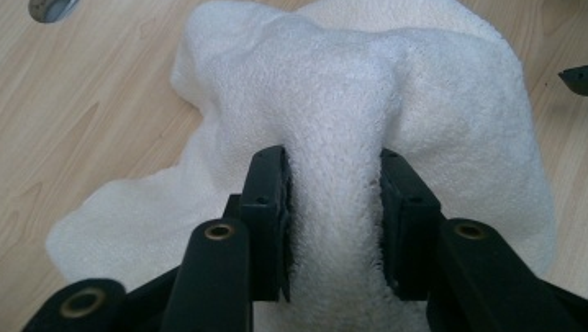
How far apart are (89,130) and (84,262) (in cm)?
11.5

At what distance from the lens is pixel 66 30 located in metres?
0.289

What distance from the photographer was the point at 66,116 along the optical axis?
26.6cm

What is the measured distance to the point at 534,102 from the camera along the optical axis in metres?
0.234

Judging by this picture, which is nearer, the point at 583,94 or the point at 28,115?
the point at 583,94

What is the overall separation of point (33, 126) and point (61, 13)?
10.5 cm

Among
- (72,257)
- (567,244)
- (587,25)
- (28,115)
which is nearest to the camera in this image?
(72,257)

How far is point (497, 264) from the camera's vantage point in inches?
2.42

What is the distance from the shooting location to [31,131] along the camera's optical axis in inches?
10.43

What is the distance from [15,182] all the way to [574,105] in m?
0.390

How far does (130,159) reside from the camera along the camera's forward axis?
251 mm

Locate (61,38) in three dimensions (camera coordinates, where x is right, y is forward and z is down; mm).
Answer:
(-194, 287, -107)

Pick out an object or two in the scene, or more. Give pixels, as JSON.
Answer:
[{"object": "towel", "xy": [334, 197]}]

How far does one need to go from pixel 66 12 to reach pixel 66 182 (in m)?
0.154

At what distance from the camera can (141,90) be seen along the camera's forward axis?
265 mm

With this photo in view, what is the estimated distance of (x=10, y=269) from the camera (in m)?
0.237

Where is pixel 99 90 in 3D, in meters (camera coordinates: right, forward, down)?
(-0.151, 0.269, -0.059)
